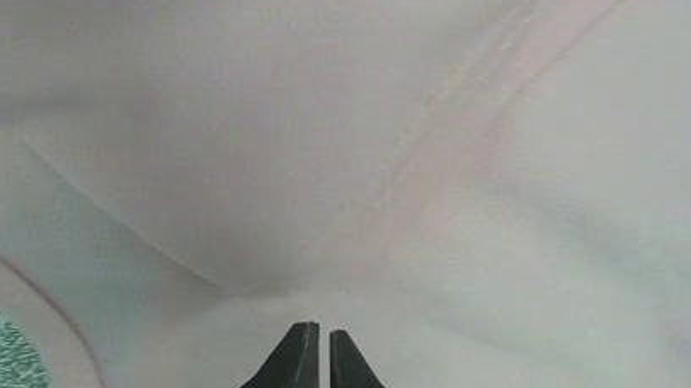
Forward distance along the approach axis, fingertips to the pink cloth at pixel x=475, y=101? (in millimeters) 41
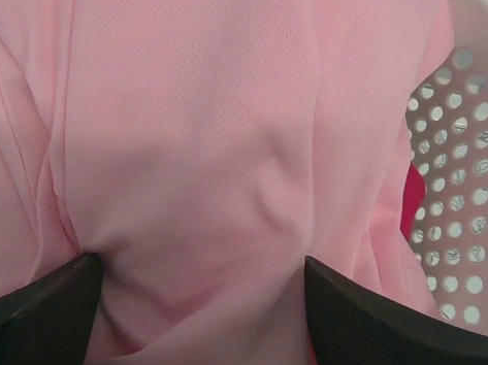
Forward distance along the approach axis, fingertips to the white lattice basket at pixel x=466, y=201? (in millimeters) 26
